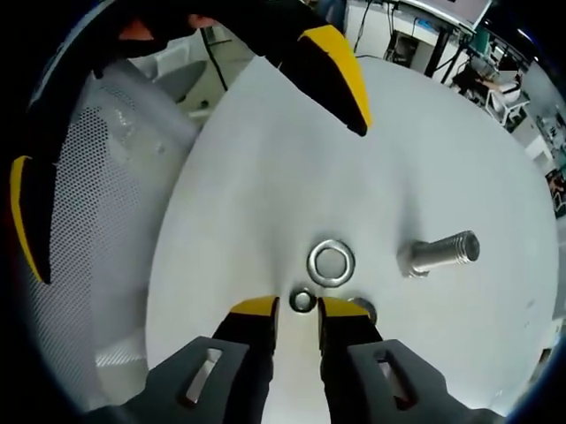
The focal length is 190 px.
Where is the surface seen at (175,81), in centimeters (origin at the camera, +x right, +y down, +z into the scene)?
(-58.6, -68.3, 63.0)

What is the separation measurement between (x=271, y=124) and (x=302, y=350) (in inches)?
8.09

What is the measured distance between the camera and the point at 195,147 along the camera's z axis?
0.570ft

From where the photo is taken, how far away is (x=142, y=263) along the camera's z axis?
137 millimetres

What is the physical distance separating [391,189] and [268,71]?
0.784 feet

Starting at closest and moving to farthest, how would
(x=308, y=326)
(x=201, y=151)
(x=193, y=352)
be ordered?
(x=193, y=352)
(x=308, y=326)
(x=201, y=151)

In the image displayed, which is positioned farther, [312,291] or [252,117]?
[252,117]

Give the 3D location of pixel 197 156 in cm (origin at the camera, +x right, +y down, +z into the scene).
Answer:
(-9.6, -6.1, 16.9)

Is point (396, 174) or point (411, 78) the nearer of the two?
point (396, 174)

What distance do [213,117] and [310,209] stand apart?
16.1cm

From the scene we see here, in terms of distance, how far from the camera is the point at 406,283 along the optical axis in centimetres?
12.2

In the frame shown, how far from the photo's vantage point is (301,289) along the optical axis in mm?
126

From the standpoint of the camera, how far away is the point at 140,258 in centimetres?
13.7

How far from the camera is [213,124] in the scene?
18.3 centimetres

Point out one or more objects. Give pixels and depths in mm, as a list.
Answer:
- small washer [303,299]: 124 mm
- large washer [332,263]: 131 mm

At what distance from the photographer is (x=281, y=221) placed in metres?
0.143

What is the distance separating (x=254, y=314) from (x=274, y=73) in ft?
0.938

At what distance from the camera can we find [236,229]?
0.468ft
